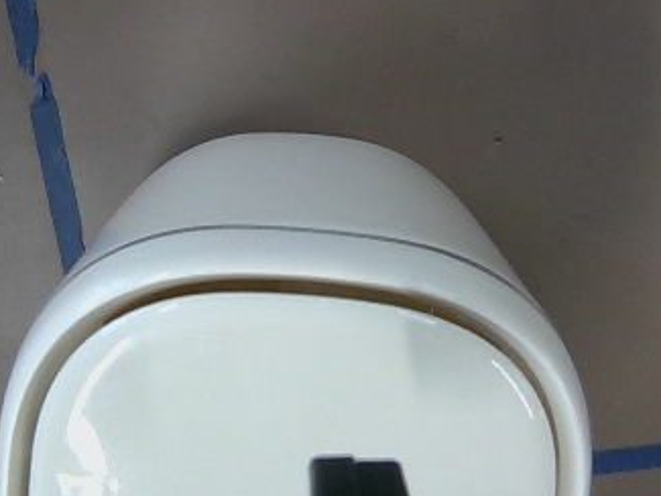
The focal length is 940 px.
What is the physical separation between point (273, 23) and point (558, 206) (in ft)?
0.382

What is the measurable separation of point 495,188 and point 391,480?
188mm

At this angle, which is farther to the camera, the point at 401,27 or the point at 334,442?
the point at 401,27

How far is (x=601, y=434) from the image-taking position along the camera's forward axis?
359 mm

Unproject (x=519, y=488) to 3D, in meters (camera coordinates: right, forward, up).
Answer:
(0.040, 0.207, -0.051)

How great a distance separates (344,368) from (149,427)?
0.141ft

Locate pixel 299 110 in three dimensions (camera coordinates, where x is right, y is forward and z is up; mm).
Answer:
(-10, 314, 46)

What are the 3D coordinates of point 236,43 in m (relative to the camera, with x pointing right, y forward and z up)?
(-0.031, 0.305, 0.067)

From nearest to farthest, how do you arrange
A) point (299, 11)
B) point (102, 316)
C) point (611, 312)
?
point (102, 316)
point (299, 11)
point (611, 312)

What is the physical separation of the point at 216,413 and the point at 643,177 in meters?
0.192

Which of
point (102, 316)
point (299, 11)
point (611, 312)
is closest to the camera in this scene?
point (102, 316)

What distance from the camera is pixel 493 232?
0.331 metres

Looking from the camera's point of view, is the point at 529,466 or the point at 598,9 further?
the point at 598,9

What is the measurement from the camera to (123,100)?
1.021 ft

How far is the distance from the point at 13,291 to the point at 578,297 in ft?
0.661

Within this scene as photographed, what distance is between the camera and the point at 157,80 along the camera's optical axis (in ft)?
1.013

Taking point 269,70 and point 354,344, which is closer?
point 354,344

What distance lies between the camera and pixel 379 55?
0.308 meters

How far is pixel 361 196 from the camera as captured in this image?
23.6 cm

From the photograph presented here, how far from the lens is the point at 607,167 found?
32.4cm

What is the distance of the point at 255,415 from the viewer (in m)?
0.198

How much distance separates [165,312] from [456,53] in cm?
16.0

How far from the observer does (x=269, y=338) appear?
19.2 cm
